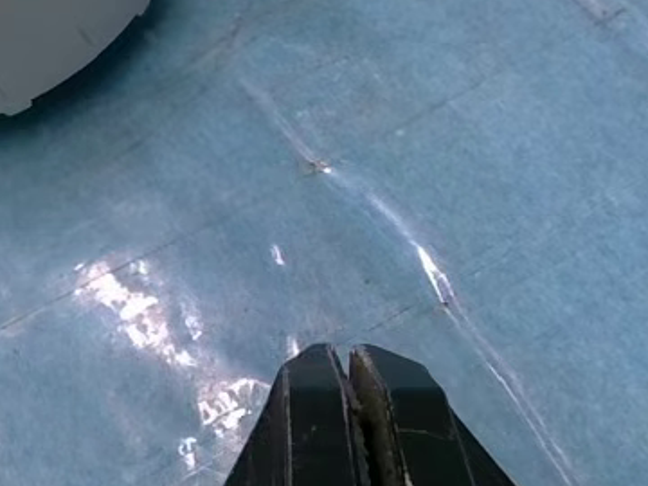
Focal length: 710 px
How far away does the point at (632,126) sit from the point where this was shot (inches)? 6 inches.
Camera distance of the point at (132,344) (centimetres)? About 13 centimetres.
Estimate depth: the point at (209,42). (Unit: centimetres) Looks like 17 centimetres.
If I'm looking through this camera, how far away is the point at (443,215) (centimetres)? 14 centimetres.
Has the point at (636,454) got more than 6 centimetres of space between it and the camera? Yes.
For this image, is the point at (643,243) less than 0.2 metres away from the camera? Yes.
